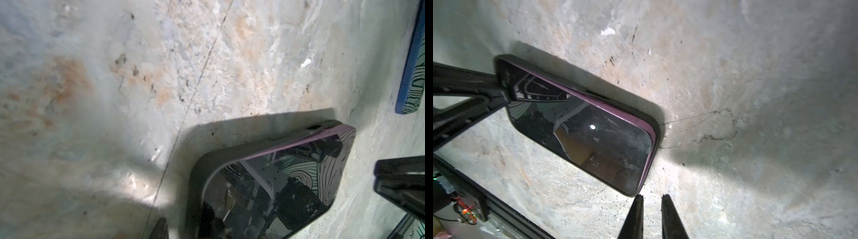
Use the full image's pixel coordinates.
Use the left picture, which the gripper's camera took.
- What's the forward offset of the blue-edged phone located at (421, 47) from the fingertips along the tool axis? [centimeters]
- approximately 17.8 cm
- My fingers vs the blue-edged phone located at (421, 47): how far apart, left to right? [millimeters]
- right by 271 mm
